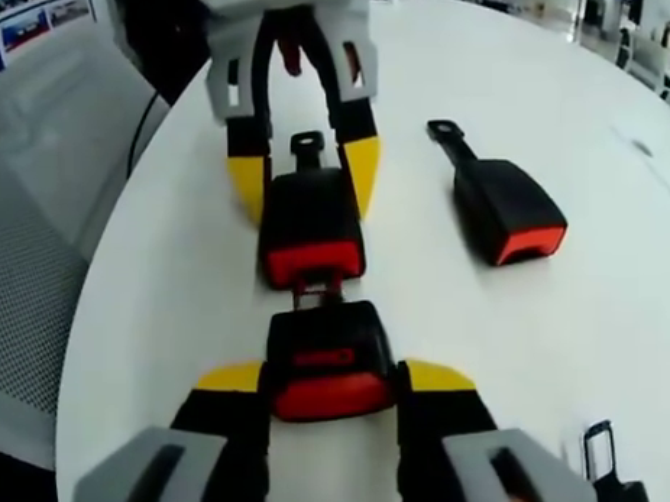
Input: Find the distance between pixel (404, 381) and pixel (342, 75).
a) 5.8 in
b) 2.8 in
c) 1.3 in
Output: a) 5.8 in
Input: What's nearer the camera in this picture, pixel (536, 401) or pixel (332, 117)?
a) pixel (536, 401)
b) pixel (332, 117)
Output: a) pixel (536, 401)
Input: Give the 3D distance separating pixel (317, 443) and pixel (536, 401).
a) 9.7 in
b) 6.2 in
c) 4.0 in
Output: c) 4.0 in
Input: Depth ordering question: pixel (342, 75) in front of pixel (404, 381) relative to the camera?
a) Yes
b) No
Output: b) No
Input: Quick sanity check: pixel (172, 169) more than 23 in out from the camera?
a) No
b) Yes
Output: a) No
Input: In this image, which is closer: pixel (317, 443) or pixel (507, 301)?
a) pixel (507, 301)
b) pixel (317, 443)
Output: b) pixel (317, 443)
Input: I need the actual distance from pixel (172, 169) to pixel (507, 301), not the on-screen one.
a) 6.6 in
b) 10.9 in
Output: b) 10.9 in
